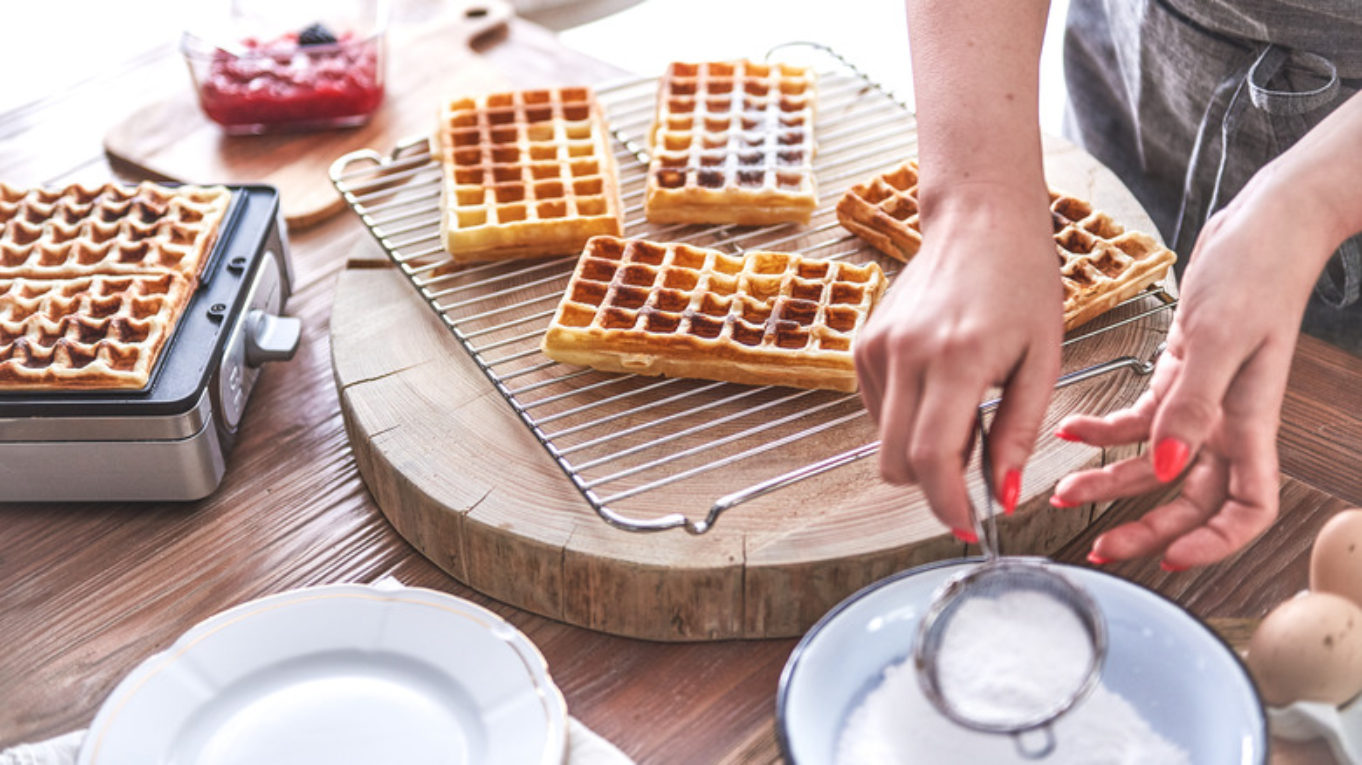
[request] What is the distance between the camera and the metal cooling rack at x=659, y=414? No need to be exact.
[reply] Approximately 94 centimetres
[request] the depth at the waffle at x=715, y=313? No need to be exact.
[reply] Approximately 99 centimetres
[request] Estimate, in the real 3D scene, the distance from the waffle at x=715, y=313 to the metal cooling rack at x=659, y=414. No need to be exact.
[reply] Approximately 8 centimetres
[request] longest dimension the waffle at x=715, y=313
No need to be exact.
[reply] Approximately 16 centimetres
